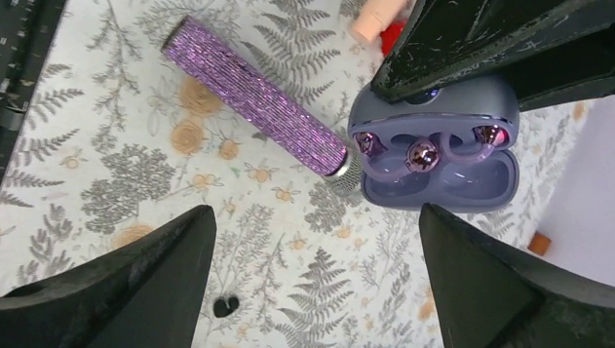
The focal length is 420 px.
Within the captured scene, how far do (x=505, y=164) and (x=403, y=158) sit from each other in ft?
0.121

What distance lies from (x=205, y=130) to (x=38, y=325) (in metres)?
0.325

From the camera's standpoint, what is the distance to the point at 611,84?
0.498ft

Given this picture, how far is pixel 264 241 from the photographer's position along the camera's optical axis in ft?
1.439

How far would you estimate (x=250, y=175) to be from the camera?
1.339ft

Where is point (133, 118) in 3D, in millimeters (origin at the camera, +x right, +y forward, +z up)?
(-141, 342, 45)

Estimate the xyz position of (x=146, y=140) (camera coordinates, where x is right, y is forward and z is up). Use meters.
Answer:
(-0.133, 0.353, 0.028)

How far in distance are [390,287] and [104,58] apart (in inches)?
16.57

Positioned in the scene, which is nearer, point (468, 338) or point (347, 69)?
point (468, 338)

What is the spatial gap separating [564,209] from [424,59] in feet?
2.150

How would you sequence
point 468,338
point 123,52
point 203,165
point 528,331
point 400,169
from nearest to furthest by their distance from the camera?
point 528,331 → point 468,338 → point 400,169 → point 123,52 → point 203,165

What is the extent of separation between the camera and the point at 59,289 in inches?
3.01

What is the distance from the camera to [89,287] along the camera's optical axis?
76 millimetres

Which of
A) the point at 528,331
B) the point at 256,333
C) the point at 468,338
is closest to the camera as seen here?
the point at 528,331

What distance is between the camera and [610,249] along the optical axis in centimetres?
60.9

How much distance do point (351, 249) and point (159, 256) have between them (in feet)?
1.358

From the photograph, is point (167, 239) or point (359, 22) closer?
point (167, 239)

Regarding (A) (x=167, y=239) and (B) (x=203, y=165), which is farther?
(B) (x=203, y=165)

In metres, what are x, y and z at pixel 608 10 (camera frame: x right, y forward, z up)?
(0.087, 0.116, 0.047)

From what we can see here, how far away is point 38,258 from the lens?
341 millimetres

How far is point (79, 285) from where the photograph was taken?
0.259 feet

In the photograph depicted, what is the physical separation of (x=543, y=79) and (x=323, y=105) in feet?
0.904

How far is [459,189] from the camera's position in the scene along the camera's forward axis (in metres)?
0.159
